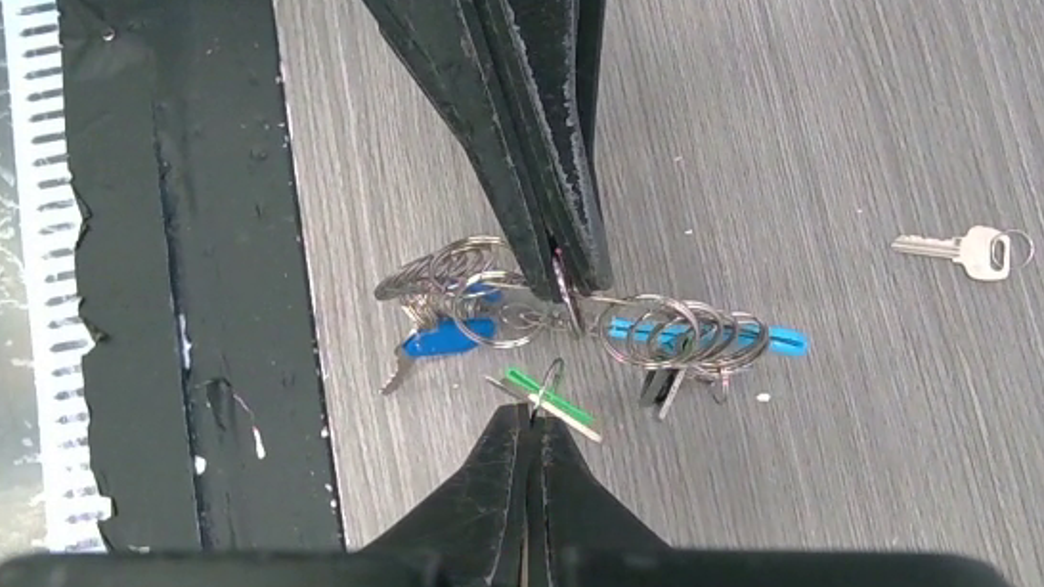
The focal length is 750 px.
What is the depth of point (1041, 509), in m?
0.318
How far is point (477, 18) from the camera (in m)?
0.119
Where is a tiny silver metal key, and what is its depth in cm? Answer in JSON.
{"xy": [983, 249], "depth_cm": 33.2}
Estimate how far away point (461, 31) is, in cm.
11.8
